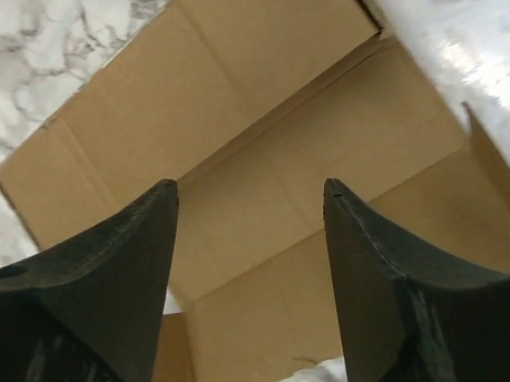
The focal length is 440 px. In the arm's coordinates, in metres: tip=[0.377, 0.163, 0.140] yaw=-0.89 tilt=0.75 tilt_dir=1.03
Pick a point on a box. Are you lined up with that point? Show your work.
Box: at (271, 84)
Spot straight below the gripper: (320, 129)
Offset right in the image ≈ -0.008 m
Offset up in the image ≈ 0.032 m
Image right, in the arm's axes = (cos(yaw), sin(yaw)) = (cos(-0.89), sin(-0.89)) = (0.629, -0.777)
Image up, in the arm's axes = (-sin(yaw), cos(yaw)) = (0.777, 0.629)
Move = offset right · image right + offset up · image up = -0.008 · (0.629, -0.777) + 0.032 · (0.777, 0.629) = (0.020, 0.026) m
New position = tip + move = (0.377, 0.163) + (0.020, 0.026) = (0.397, 0.189) m
Length of the move = √(0.020² + 0.026²) = 0.033 m
Lined up (within 0.02 m)? 0.033 ≥ 0.02, so no
